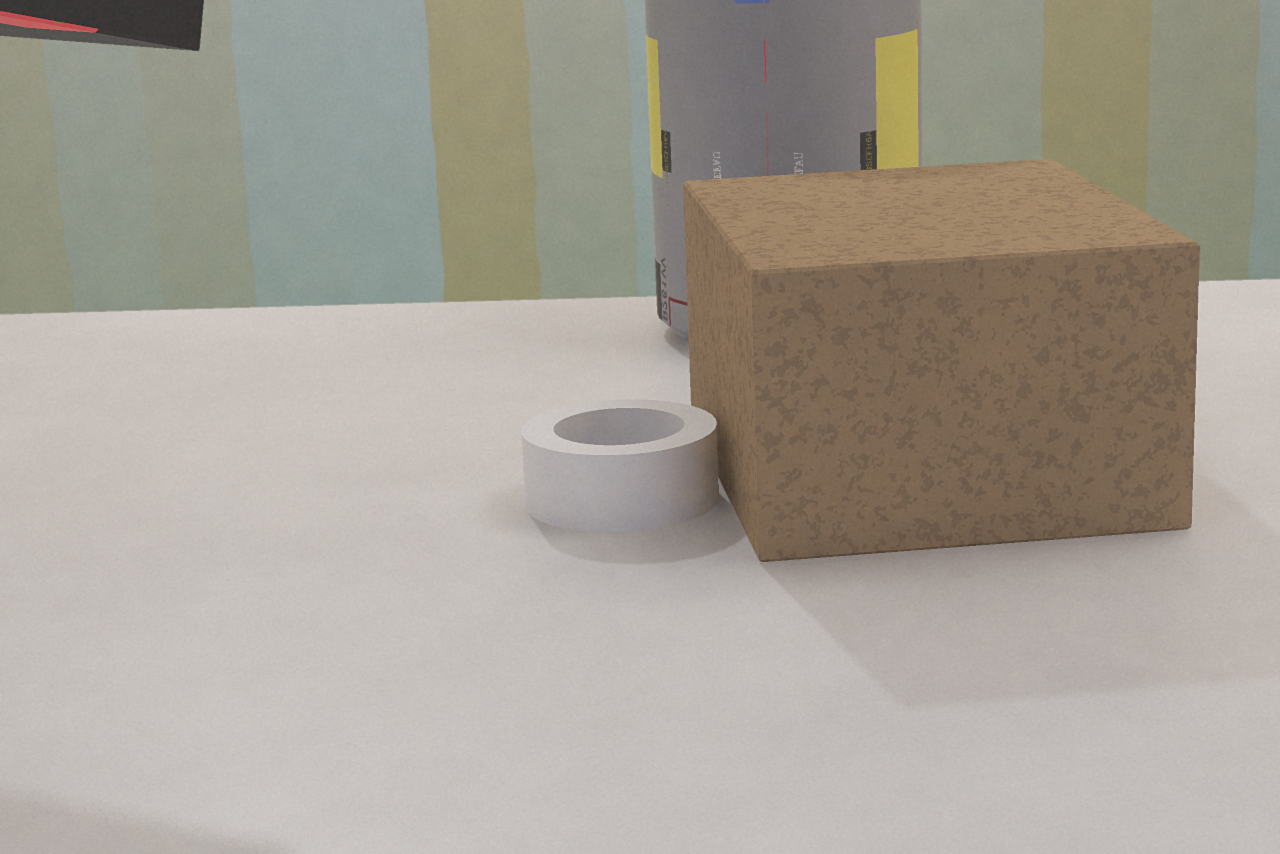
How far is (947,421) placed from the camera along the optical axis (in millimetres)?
507

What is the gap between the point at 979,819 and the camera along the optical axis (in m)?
0.385

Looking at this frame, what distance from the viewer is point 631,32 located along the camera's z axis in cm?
368.6

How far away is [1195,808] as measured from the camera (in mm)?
386

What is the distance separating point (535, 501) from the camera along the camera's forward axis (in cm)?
54.6

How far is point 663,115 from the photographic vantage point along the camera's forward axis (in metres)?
0.683

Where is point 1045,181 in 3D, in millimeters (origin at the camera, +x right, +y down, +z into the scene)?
(103, -62, 578)

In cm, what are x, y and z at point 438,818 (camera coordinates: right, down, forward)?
(-3.5, 6.8, 39.4)

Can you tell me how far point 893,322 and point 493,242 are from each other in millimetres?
3349

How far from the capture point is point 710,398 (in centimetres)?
57.5

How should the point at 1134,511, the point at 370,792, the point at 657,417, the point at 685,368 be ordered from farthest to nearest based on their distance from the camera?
the point at 685,368
the point at 657,417
the point at 1134,511
the point at 370,792

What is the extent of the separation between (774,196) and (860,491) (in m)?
0.098

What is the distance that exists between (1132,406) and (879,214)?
0.259 feet

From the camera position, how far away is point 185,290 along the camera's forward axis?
392.9cm

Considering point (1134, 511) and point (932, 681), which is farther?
point (1134, 511)

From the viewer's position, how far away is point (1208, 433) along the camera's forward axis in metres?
0.592

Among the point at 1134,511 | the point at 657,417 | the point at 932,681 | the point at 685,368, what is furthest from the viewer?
the point at 685,368

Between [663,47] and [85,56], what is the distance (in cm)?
333.6

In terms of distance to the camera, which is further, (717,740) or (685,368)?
(685,368)

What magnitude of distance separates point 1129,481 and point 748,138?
7.63 inches

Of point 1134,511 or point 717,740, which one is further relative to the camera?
point 1134,511

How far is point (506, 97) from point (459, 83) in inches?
3.21

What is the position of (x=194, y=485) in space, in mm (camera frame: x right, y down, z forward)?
(-114, 15, 585)
